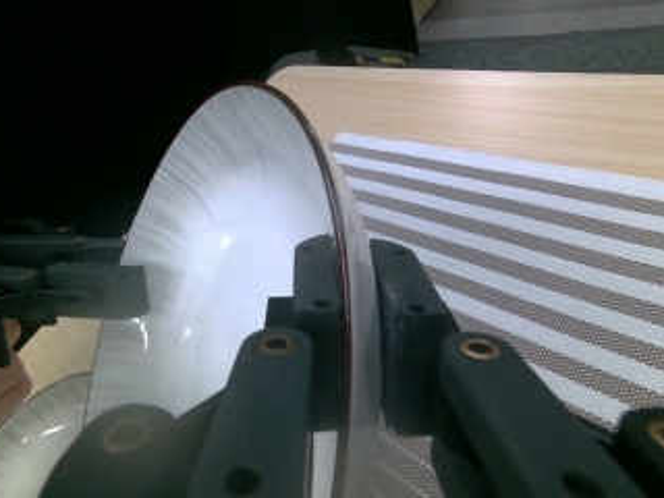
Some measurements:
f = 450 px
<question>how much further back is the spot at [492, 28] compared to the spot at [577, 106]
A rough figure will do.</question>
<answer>1.23 m</answer>
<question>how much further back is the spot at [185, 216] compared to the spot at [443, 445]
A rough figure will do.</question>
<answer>0.12 m</answer>
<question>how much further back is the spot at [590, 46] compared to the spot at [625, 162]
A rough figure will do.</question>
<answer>1.03 m</answer>
